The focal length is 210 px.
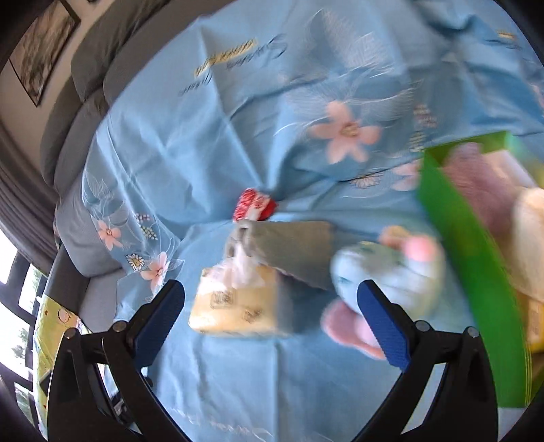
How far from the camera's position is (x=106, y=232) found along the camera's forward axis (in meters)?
0.42

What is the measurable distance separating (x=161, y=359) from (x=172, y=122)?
39.4 cm

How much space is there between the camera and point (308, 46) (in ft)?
0.60

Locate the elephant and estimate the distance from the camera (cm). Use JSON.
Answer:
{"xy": [384, 275], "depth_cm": 14.9}

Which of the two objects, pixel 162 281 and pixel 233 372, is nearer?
pixel 233 372

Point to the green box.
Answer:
(472, 264)

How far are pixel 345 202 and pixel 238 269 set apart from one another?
0.17m

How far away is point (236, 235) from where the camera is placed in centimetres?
25.8

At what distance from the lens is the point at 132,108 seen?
0.879ft

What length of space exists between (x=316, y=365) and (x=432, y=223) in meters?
0.20

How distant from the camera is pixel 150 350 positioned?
0.206 ft

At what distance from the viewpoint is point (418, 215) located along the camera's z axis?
8.25 inches

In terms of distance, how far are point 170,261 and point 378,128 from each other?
45.1 centimetres

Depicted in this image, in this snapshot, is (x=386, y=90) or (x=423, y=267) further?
(x=386, y=90)

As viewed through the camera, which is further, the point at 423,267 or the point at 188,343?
the point at 188,343

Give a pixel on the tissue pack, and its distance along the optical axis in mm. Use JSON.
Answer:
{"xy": [235, 306], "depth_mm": 201}

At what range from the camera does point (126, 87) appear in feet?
0.87

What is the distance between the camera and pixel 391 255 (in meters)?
0.16

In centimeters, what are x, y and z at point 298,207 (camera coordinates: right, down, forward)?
(3.7, -2.2, 31.1)

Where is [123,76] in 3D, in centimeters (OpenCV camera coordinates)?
(-37.3, -36.5, 32.2)
